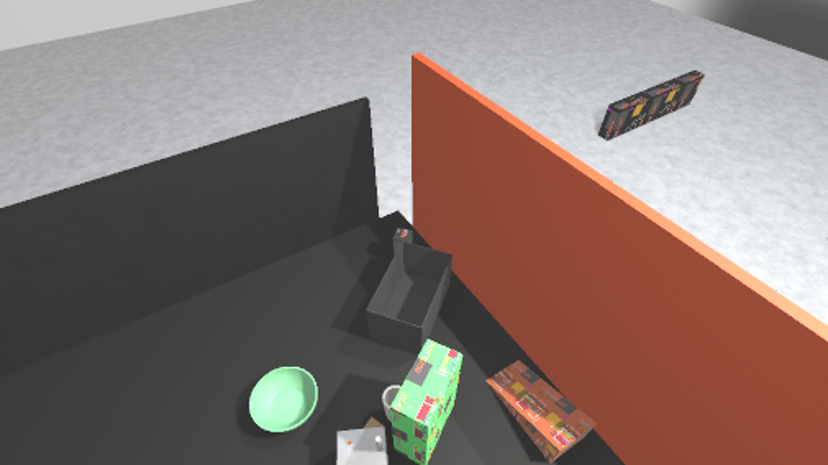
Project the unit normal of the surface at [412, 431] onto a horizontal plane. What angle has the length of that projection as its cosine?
0 degrees
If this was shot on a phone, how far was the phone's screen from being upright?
45 degrees
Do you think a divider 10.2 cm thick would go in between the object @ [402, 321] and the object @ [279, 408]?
yep
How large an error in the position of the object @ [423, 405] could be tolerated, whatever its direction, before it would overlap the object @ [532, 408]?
8.1 cm
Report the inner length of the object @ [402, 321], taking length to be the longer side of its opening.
19.3 cm
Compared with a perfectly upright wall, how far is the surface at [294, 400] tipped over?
88 degrees
